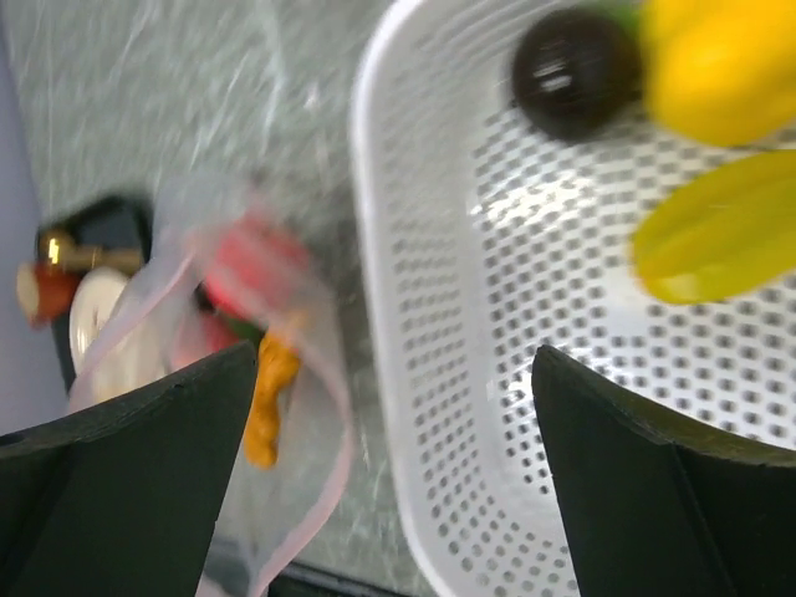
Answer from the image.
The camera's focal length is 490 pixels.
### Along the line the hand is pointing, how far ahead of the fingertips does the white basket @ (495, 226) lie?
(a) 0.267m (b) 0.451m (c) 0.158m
(c)

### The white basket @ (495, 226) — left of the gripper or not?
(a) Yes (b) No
(b)

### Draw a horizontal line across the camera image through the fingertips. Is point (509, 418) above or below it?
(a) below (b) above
(a)

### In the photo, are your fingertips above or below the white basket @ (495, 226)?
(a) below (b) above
(a)

